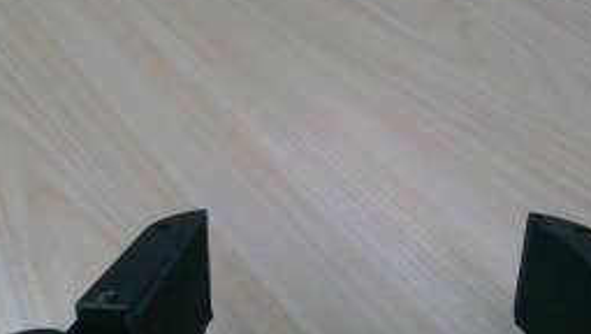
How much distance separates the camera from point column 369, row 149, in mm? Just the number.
172

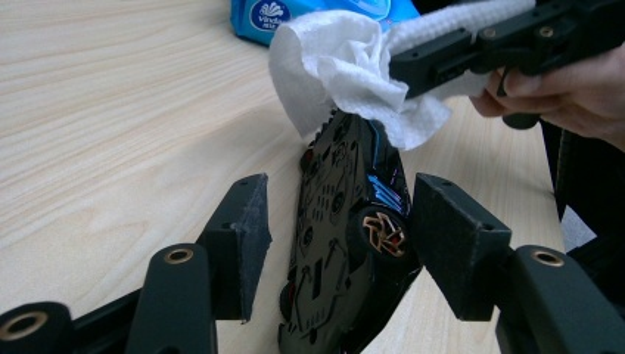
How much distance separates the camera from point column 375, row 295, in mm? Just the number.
75

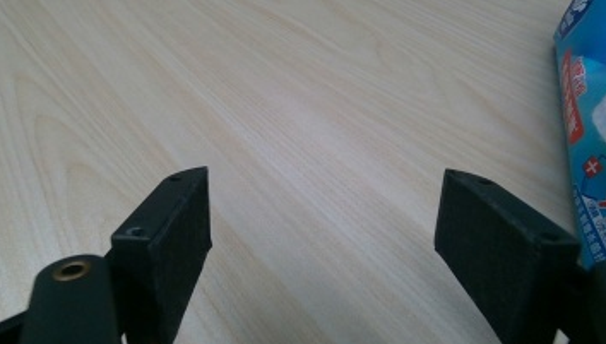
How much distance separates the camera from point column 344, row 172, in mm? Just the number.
167

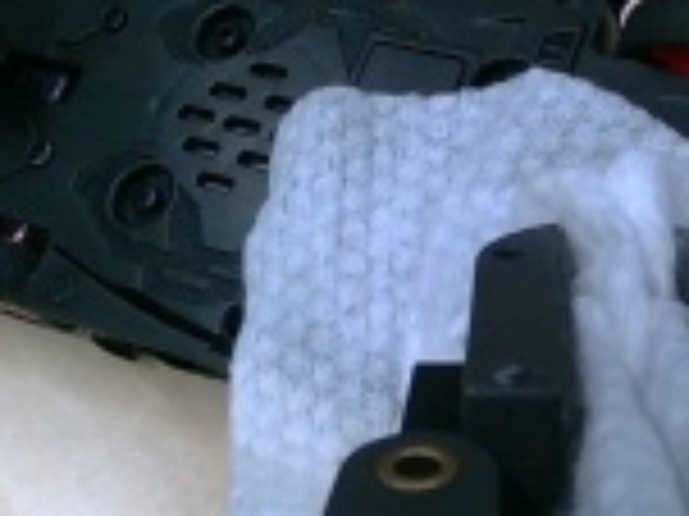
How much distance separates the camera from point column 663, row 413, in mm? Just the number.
77

